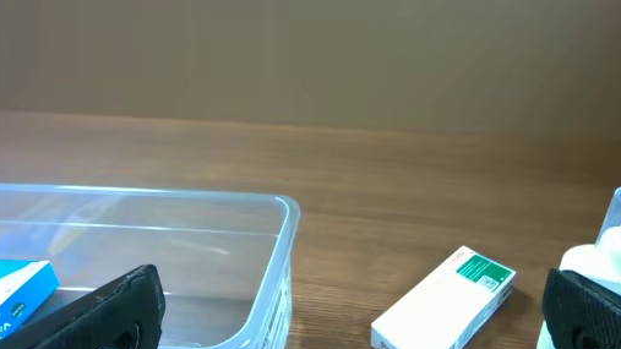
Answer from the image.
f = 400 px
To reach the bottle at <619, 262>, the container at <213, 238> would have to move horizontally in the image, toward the right.
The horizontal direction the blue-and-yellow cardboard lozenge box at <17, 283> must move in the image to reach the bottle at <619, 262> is right.
